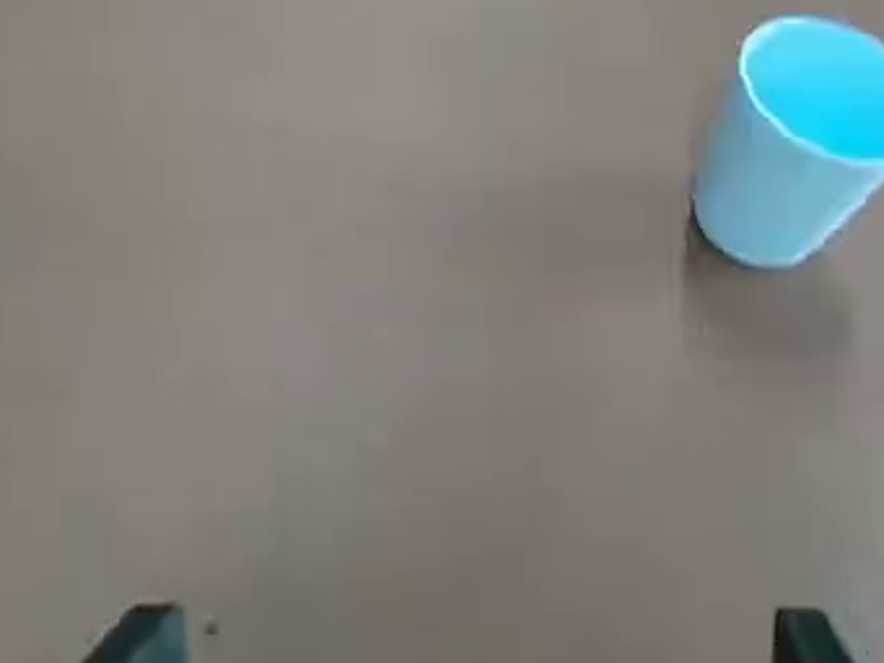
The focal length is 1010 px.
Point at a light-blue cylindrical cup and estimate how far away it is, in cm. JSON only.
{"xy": [825, 115], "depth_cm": 41.8}
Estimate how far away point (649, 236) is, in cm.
43.1
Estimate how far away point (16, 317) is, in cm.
34.2
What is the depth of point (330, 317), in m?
0.372
